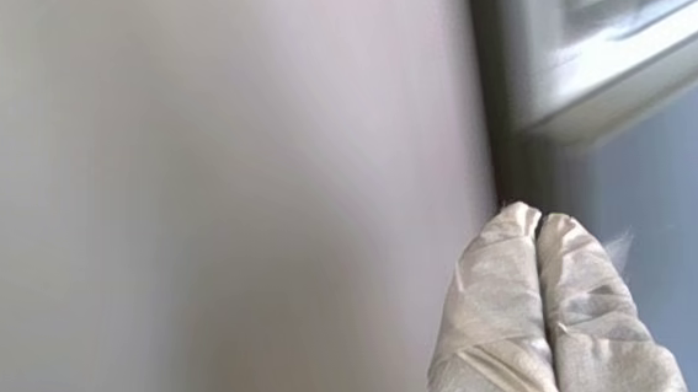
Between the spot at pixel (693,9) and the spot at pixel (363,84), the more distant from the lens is the spot at pixel (693,9).
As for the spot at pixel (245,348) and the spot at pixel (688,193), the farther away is the spot at pixel (688,193).
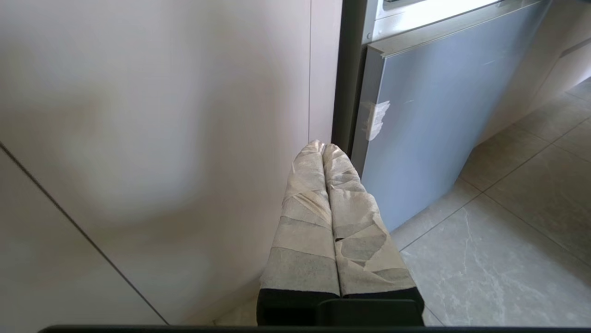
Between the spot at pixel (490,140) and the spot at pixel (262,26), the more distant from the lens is the spot at pixel (490,140).
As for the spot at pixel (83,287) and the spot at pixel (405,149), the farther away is the spot at pixel (405,149).
